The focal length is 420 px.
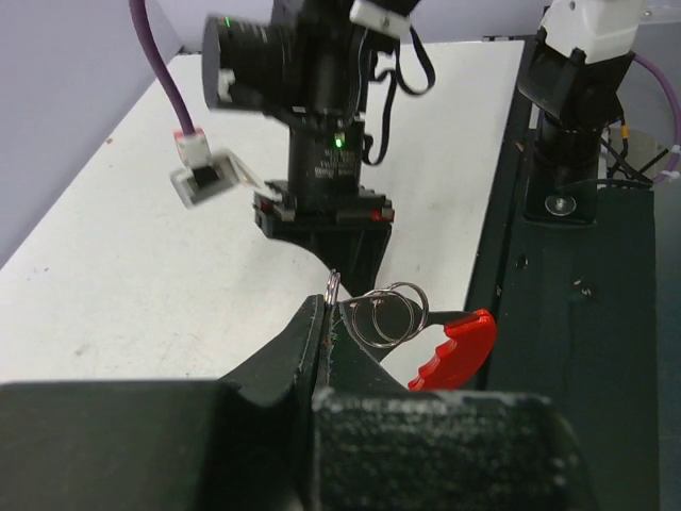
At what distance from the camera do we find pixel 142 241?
60.7cm

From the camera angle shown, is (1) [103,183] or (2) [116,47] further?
(2) [116,47]

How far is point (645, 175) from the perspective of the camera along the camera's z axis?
45.1cm

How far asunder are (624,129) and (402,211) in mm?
260

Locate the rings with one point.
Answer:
(388, 312)

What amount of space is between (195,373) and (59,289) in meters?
0.29

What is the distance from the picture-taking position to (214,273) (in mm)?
538

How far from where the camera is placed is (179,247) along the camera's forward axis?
580 millimetres

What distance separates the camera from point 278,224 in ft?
0.99

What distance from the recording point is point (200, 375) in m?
0.46

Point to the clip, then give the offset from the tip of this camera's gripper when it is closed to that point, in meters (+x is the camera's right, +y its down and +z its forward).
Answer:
(455, 350), offset (0.054, 0.020, 0.024)

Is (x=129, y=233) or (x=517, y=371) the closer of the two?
(x=517, y=371)

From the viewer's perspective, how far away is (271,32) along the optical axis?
0.26m

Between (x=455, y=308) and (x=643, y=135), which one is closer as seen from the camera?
(x=455, y=308)

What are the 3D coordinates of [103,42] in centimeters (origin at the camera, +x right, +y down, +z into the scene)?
(-43.6, -40.5, 76.9)

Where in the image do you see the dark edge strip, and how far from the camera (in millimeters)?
[553, 319], 395 millimeters

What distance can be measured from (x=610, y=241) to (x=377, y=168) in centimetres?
28.4

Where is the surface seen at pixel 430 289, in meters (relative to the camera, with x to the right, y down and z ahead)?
(0.098, 0.031, 0.446)

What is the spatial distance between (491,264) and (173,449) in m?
0.45

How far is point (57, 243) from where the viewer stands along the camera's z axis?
656mm
